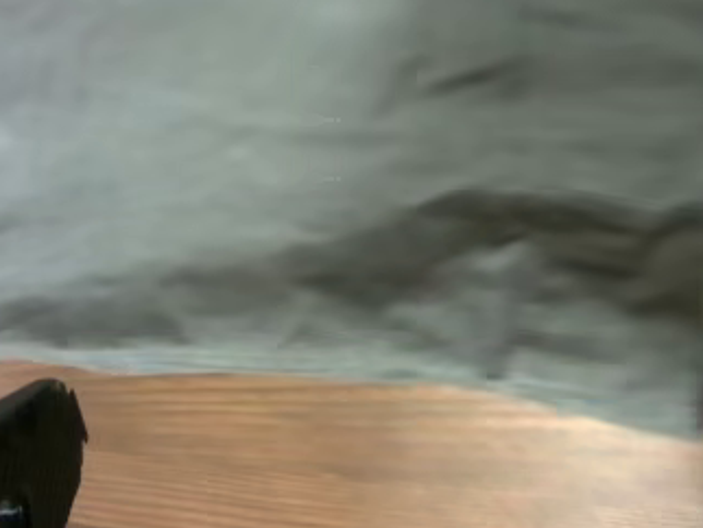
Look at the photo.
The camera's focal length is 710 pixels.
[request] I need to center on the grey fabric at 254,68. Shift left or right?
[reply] left
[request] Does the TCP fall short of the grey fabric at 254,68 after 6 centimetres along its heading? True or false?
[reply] true
